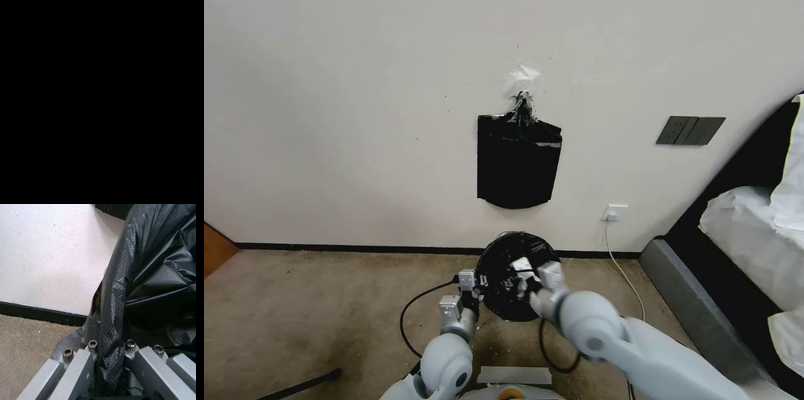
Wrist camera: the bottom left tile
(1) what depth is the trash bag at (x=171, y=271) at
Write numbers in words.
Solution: One hundred fifty-two millimetres
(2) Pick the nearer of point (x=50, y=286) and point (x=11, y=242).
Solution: Point (x=11, y=242)
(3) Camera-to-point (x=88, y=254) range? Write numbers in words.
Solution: Four hundred seventy-nine millimetres
